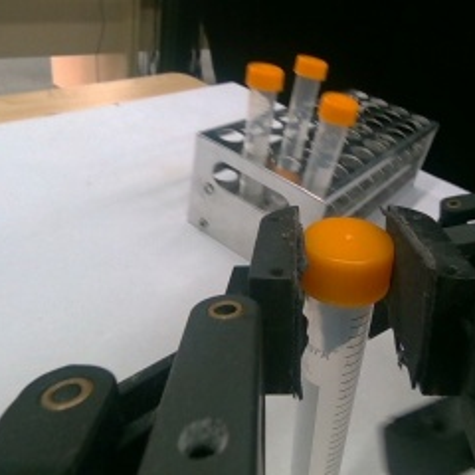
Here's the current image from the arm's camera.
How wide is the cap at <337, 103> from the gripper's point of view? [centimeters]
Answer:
2.2 centimeters
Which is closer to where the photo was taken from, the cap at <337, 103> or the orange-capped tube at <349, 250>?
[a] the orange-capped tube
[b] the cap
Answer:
[a] the orange-capped tube
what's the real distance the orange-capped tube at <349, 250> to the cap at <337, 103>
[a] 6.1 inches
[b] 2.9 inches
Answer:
[a] 6.1 inches
